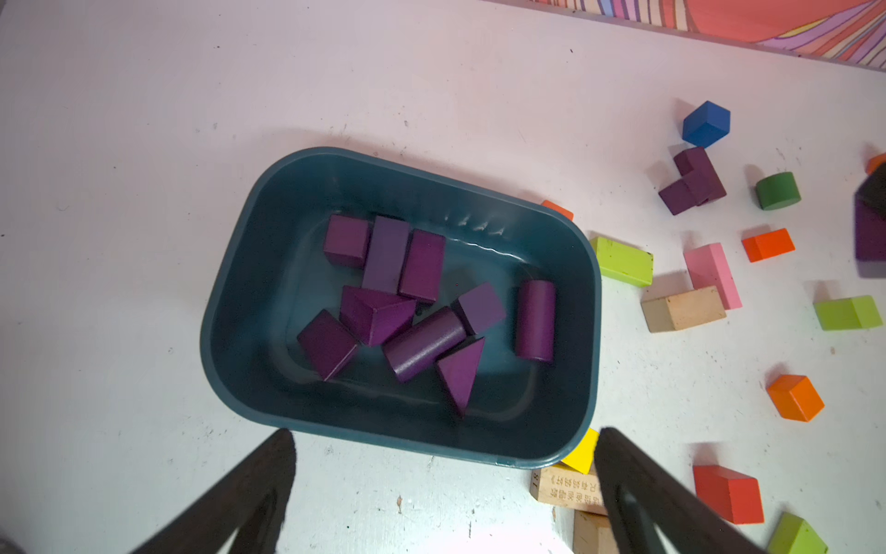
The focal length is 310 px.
1. What's the real length of the teal storage bin, longest dimension? No need to be exact.
0.24 meters
2. How far is the teal storage bin from where the picture was taken? No need to be exact.
0.22 meters
3. Is the teal storage bin's width under 0.27 meters?
yep
